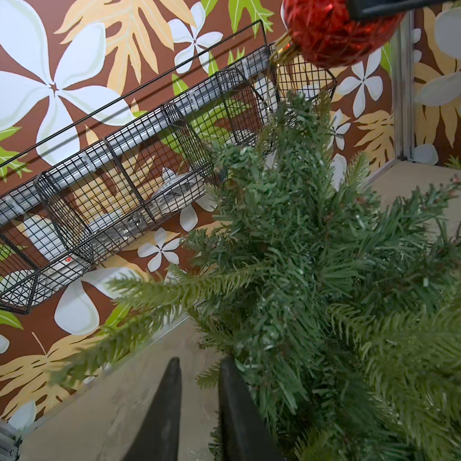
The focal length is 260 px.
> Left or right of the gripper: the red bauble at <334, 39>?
right
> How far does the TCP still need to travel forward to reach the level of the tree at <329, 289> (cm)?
8.2
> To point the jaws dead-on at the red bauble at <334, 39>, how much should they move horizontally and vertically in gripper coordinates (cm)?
6.0 to the right, 10.5 up
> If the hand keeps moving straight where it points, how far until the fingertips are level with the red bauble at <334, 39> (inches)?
3.0
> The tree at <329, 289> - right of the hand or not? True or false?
True.
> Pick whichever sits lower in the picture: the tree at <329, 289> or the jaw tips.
The jaw tips.
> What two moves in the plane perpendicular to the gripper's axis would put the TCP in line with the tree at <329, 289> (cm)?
9.1 to the right, 3.2 down
